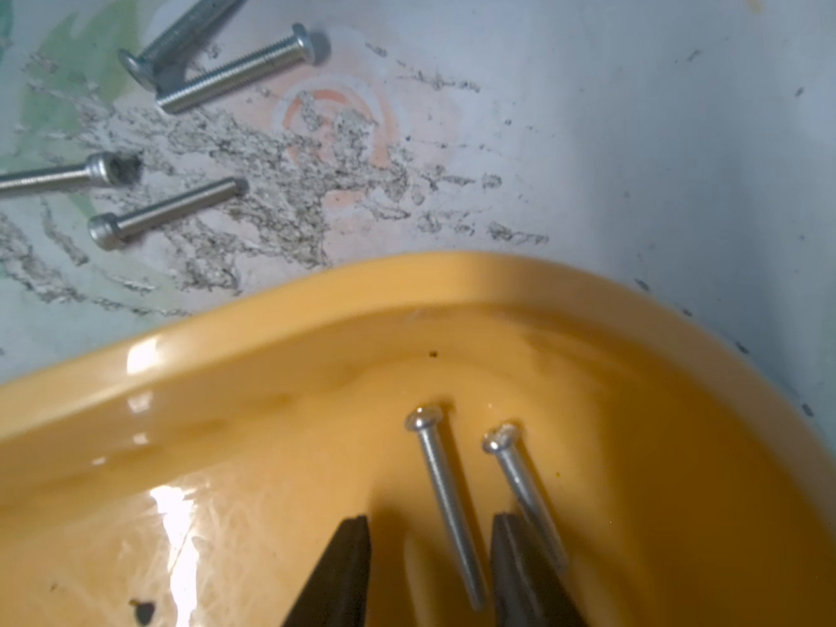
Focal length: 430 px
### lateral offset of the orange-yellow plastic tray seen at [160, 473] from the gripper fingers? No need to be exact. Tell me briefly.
Estimate: 6 cm to the left.

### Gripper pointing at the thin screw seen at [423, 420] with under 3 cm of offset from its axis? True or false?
True.

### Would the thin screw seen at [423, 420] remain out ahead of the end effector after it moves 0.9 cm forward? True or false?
True.

